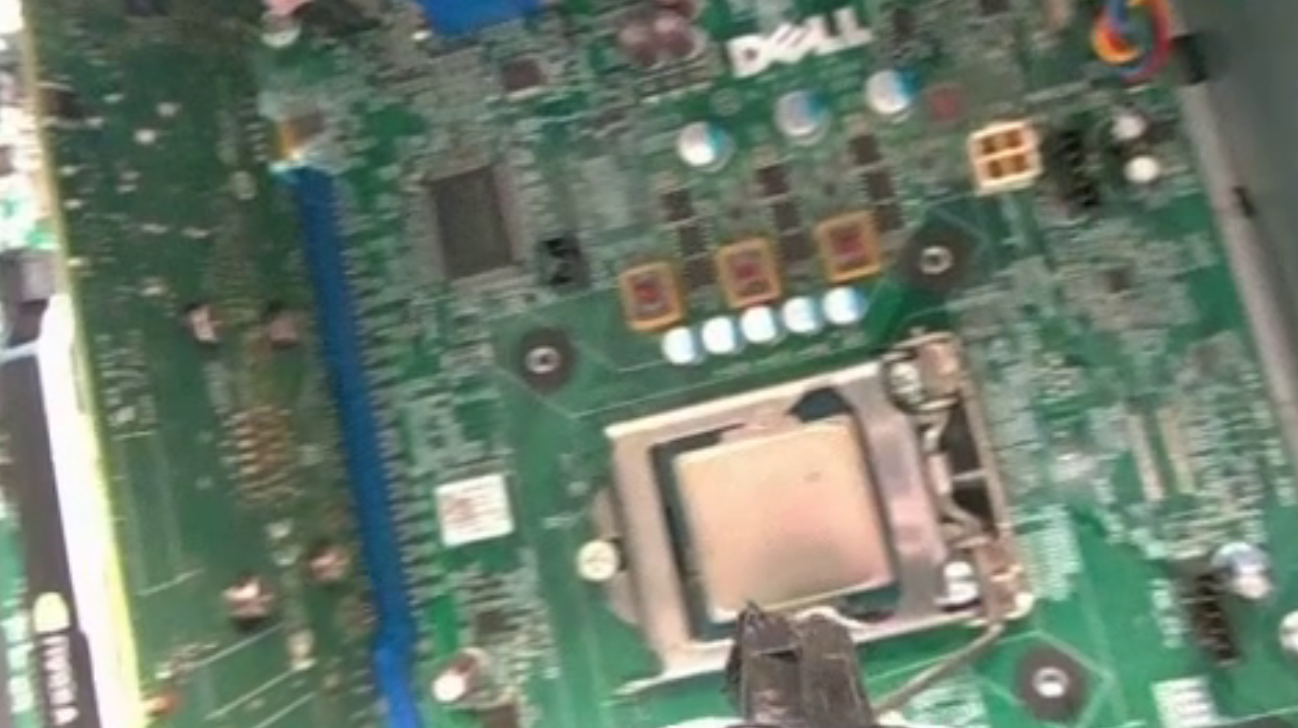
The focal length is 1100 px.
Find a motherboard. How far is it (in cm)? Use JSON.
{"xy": [568, 305], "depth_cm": 20.9}
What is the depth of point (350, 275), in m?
0.215
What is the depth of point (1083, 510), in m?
0.192
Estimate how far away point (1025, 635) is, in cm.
19.0
